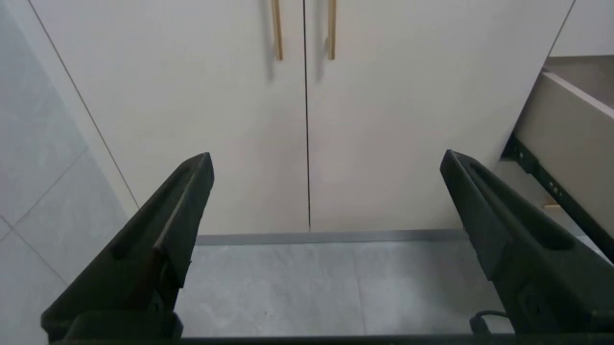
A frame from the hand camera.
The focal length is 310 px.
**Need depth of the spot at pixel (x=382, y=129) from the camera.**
Approximately 61.9 centimetres.

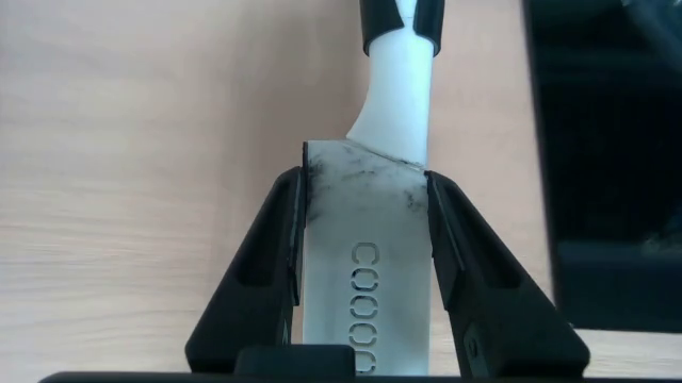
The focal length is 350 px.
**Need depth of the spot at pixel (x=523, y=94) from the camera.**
Approximately 25.6 centimetres.

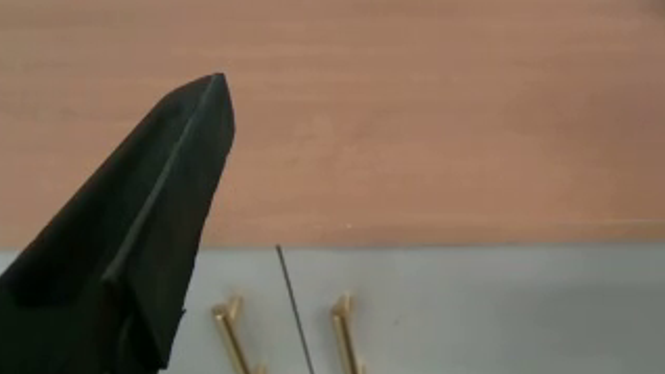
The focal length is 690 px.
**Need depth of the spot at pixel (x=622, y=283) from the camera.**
Approximately 45.2 centimetres.

